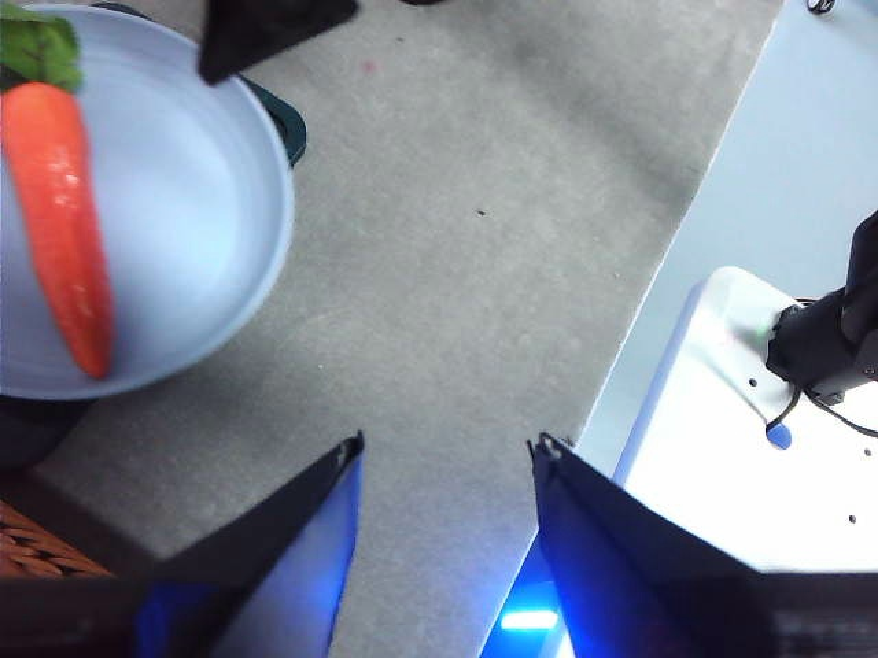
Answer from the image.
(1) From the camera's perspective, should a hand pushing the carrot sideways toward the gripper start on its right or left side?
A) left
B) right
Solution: A
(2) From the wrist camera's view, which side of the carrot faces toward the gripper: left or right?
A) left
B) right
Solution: B
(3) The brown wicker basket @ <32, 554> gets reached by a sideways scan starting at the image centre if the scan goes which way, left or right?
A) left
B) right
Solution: A
